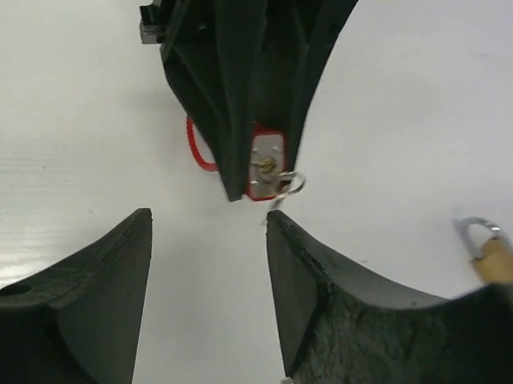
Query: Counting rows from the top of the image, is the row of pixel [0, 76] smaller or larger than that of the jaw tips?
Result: smaller
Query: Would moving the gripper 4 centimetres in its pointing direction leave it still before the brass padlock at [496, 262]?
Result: yes
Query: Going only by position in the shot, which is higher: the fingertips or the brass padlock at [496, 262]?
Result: the fingertips
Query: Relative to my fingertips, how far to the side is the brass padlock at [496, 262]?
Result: right 27.1 centimetres
